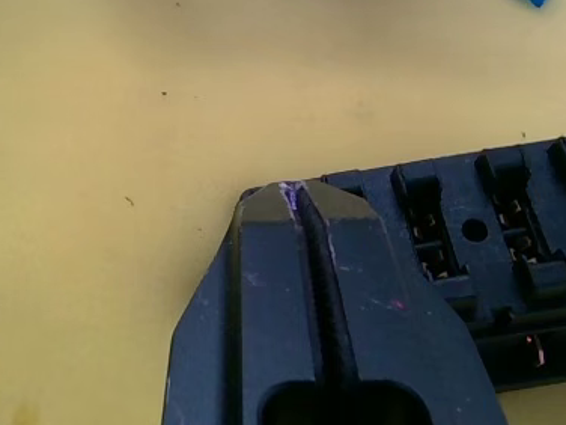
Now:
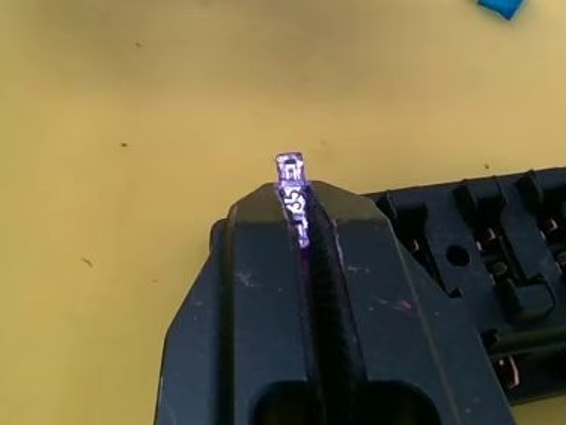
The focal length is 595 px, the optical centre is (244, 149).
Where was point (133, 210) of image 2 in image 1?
[173, 154]
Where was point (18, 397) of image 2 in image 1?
[55, 323]
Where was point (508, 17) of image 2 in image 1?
[537, 4]
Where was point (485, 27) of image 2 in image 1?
[515, 13]
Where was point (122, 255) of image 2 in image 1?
[162, 195]
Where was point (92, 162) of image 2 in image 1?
[132, 108]
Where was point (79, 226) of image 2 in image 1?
[118, 166]
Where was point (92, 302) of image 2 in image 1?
[132, 237]
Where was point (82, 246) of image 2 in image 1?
[121, 184]
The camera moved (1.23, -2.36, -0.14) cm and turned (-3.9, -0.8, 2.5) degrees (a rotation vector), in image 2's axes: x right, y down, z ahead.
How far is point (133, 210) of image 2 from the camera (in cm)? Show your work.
In image 1: (173, 154)
Lens distortion: small
With the camera's turn undone = (173, 154) rotated by (3.9, 0.8, -2.5) degrees = (181, 116)
Parallax in y = 116 − 210 = -94 px
Pixels from centre = 116 − 149 = -33 px
Depth = (focal length × move down − pixels from centre × move ahead) ÷ parallax = (595 × (-2.36) − (-33) × (-0.14)) ÷ (-94) = (-1404.2 − 4.62) ÷ (-94) = -1408.82 ÷ (-94) = 15.0 cm
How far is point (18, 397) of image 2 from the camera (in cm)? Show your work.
In image 1: (55, 323)
Lens distortion: small
With the camera's turn undone = (55, 323) rotated by (3.9, 0.8, -2.5) degrees = (74, 287)
Parallax in y = 287 − 397 = -110 px
Pixels from centre = 287 − 149 = 138 px
Depth = (focal length × move down − pixels from centre × move ahead) ÷ parallax = (595 × (-2.36) − 138 × (-0.14)) ÷ (-110) = (-1404.2 − (-19.32)) ÷ (-110) = -1384.88 ÷ (-110) = 12.6 cm
